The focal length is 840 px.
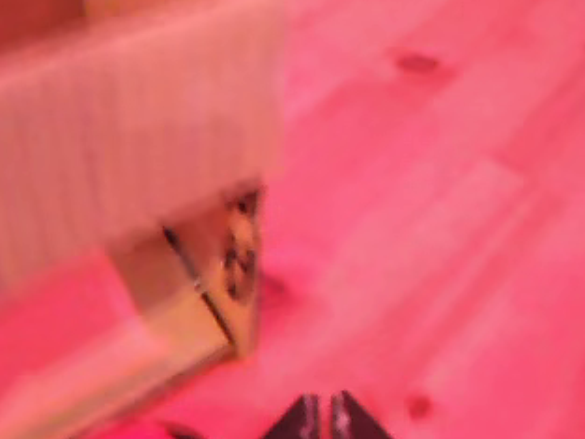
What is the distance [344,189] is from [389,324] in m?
0.081

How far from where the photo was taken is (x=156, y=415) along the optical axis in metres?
0.310

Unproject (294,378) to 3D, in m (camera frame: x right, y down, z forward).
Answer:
(0.001, 0.062, 0.326)

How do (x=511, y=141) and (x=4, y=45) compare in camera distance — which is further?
(x=511, y=141)

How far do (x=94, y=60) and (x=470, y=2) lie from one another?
38.0cm

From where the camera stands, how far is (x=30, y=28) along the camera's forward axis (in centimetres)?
31.9

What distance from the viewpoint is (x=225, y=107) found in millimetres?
234

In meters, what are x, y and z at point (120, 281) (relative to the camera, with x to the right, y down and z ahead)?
(-0.070, 0.025, 0.341)

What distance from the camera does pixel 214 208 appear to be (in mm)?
297

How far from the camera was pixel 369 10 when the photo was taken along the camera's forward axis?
0.518 m

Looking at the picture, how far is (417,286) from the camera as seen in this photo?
0.362 m

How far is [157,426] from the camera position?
30.7cm

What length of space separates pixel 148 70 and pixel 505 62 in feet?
1.056

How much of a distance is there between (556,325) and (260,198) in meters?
0.154

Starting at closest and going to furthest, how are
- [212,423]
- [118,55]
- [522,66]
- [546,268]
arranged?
[118,55]
[212,423]
[546,268]
[522,66]

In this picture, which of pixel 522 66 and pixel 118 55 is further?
pixel 522 66

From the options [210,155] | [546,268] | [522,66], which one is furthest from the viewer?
[522,66]

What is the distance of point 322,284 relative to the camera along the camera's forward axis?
36.0 cm

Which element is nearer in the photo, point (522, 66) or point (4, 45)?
point (4, 45)

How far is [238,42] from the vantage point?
0.727 feet

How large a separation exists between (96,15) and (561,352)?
22.7 centimetres

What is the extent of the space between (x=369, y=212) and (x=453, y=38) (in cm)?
16.1

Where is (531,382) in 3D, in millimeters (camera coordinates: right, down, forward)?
(94, 64, 331)
